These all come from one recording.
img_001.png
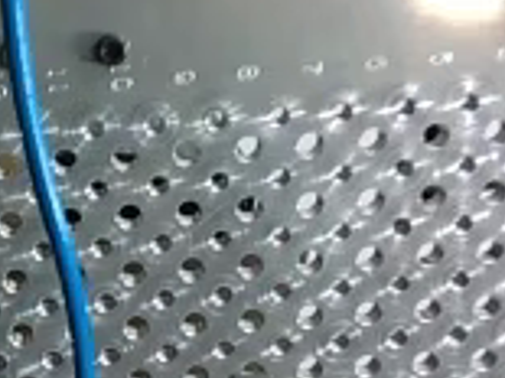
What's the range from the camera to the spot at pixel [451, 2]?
The depth at the spot at pixel [451, 2] is 0.324 m.
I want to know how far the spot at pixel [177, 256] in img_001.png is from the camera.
The spot at pixel [177, 256] in img_001.png has a depth from the camera of 0.329 m.
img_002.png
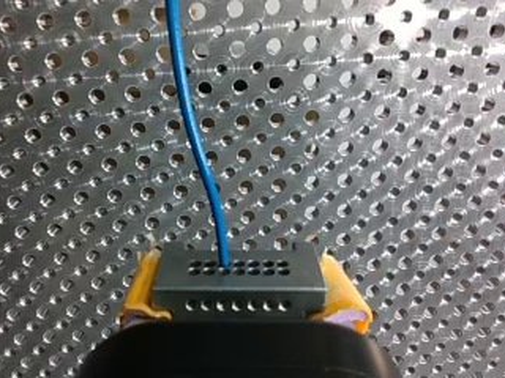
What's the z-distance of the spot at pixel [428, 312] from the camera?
From the look of it, the spot at pixel [428, 312] is 0.333 m from the camera.
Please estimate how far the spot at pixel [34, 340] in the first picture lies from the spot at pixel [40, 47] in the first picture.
The estimated distance from the spot at pixel [40, 47] in the first picture to the spot at pixel [34, 340] in the first picture is 0.099 m.
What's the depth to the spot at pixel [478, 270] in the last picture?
The distance from the camera to the spot at pixel [478, 270] in the last picture is 0.322 m.
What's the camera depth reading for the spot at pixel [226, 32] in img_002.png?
The distance from the camera to the spot at pixel [226, 32] in img_002.png is 0.257 m.
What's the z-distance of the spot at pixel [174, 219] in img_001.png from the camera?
The distance between the camera and the spot at pixel [174, 219] in img_001.png comes out to 0.326 m.
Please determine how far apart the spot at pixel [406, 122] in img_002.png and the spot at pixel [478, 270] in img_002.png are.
A straight line from the spot at pixel [406, 122] in img_002.png to the spot at pixel [478, 270] in img_002.png would be 0.119 m long.
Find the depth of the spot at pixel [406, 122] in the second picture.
The depth of the spot at pixel [406, 122] in the second picture is 0.281 m.
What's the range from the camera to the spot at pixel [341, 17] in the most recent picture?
Seen from the camera, the spot at pixel [341, 17] in the most recent picture lies at a depth of 0.258 m.
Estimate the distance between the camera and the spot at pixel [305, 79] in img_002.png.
From the lens, the spot at pixel [305, 79] in img_002.png is about 0.271 m away.
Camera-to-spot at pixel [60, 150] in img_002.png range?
The spot at pixel [60, 150] in img_002.png sits 0.276 m from the camera.
